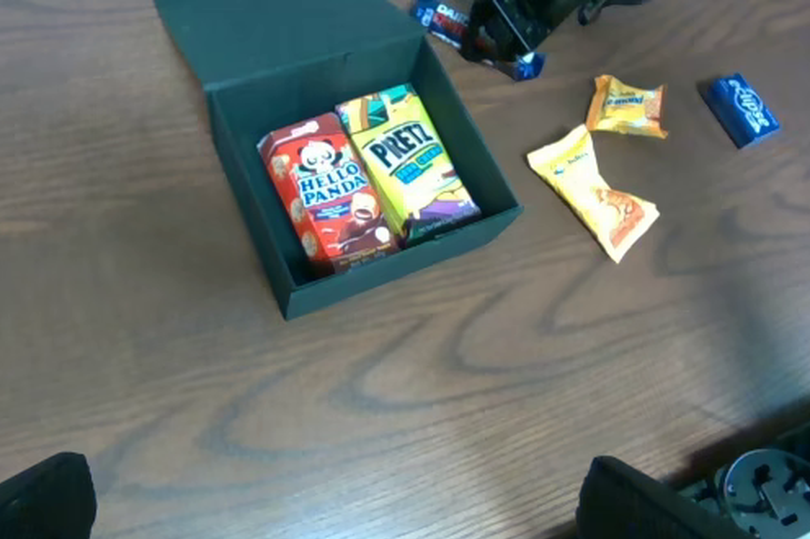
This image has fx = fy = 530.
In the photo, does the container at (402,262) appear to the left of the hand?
No

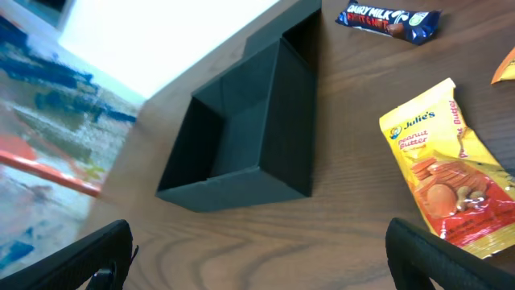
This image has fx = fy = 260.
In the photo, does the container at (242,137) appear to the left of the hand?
Yes

